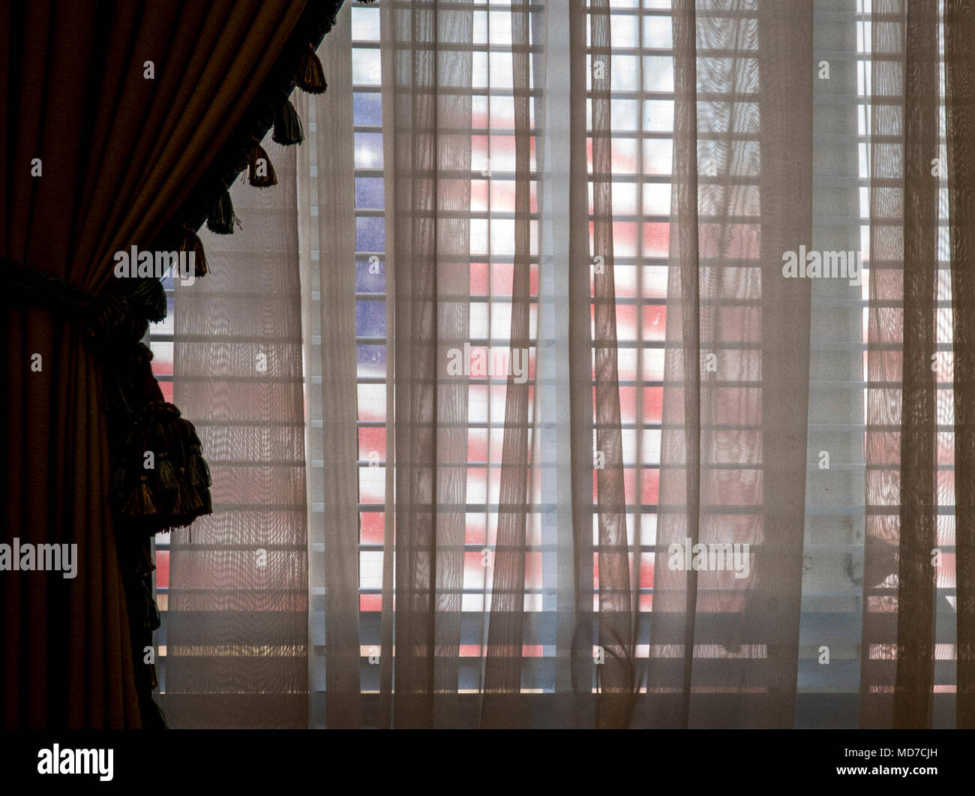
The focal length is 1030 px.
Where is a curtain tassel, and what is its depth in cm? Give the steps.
Pixel: (162, 472)
Opposite edges: (161, 403), (163, 530)
Apparent size = √((163 - 161)² + (530 - 403)²) = 127 px
Real size ≈ 16.0 cm
Distance from the camera = focal length × real size / apparent size = 1030 × 16.0 / 127 = 129.8 cm
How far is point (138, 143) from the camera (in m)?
1.37
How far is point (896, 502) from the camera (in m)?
1.52
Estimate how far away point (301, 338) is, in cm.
149.1
